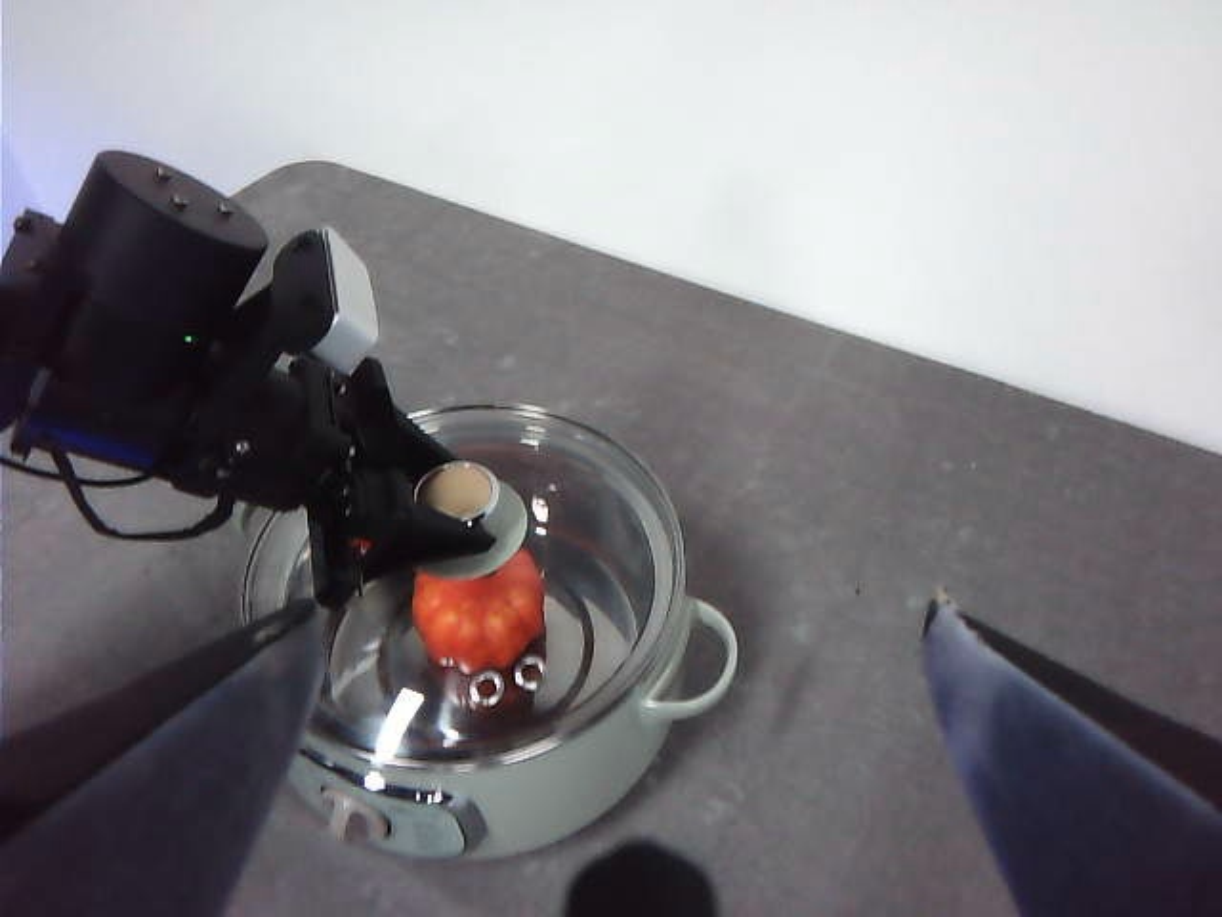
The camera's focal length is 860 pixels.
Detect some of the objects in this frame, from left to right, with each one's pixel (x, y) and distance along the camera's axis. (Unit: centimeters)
light green electric pot: [401, 751], 40.6 cm
silver metal ring: [476, 696], 51.8 cm
red tomato: [487, 621], 49.0 cm
silver metal ring: [529, 671], 52.4 cm

